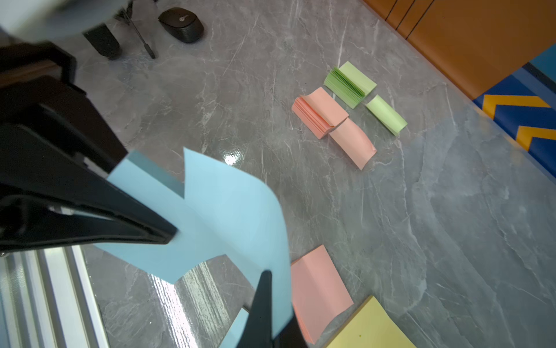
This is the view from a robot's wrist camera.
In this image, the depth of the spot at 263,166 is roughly 31.9 centimeters.
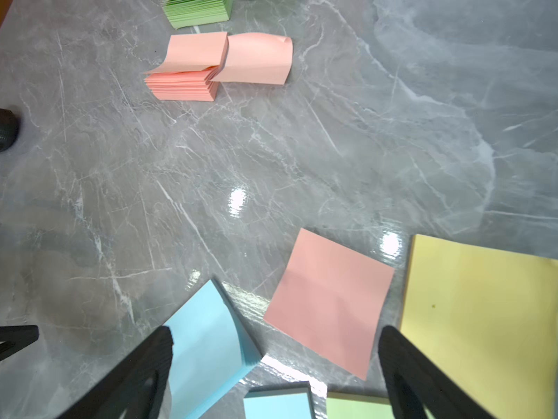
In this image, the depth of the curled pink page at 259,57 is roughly 24.7 centimeters.
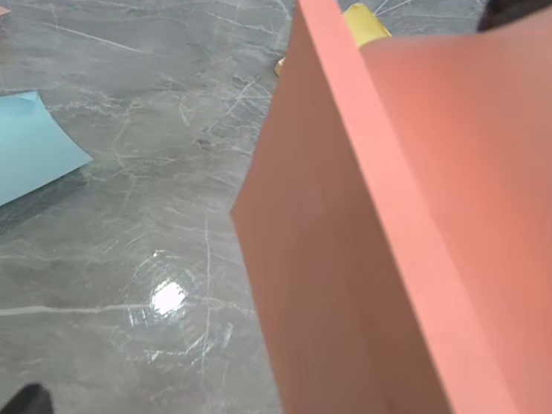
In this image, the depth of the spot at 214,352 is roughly 25.3 centimeters.
